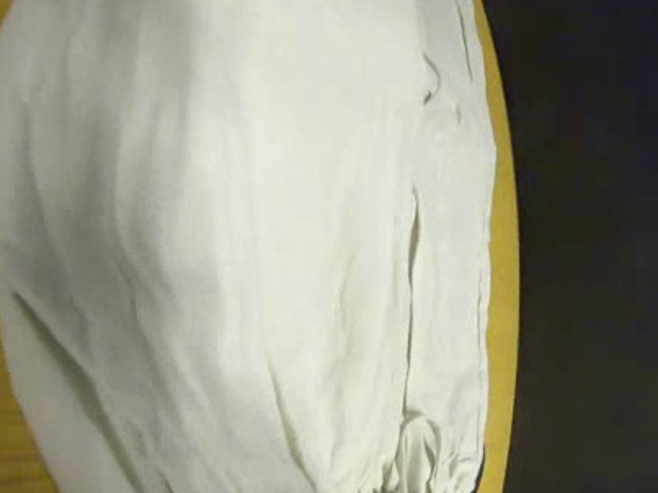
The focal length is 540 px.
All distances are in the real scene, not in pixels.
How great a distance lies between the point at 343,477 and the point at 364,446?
17 mm

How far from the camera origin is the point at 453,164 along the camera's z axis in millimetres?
323

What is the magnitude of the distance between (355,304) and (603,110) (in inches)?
17.40

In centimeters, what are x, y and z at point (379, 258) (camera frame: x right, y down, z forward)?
(2.0, 0.5, 20.3)

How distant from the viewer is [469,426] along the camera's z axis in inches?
12.12

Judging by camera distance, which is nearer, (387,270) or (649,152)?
(387,270)

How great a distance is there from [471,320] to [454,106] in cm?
16.2

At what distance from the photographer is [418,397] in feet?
0.82

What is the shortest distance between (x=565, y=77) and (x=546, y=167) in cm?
12.2

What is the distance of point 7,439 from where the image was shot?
92 millimetres

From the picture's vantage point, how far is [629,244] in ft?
1.44

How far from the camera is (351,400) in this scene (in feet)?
0.59

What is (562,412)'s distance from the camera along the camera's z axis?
1.498ft

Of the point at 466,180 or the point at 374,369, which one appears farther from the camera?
the point at 466,180

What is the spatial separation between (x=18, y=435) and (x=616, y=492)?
491 millimetres

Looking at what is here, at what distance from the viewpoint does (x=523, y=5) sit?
0.56m

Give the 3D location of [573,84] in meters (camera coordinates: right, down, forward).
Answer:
(0.268, -0.210, 0.504)

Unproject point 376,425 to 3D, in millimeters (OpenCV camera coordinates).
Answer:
(20, 79, 194)

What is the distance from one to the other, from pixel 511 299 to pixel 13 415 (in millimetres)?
462

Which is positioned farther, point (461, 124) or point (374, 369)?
point (461, 124)

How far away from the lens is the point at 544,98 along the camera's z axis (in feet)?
1.75
